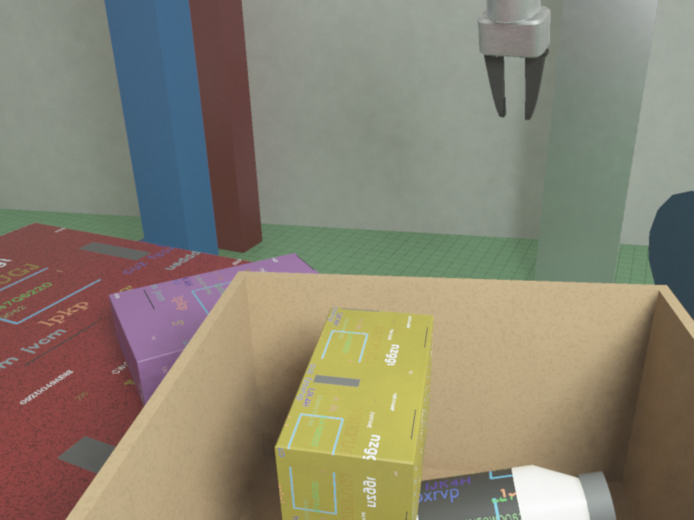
Seen from the camera, the box located at x=359, y=420 lies at a depth of 304mm.
Looking through the camera, the point at x=300, y=262 is about 753mm away.
Going straight from the box located at x=359, y=420 to the point at x=584, y=497 covers 139mm.
The point at x=564, y=468 is at a depth of 488mm.
The Euclidean distance from the point at x=608, y=475 to the point at x=165, y=392 measures 351mm.
Of the point at x=584, y=497 and the point at x=540, y=330, the more distant from the viewpoint is the point at x=540, y=330.
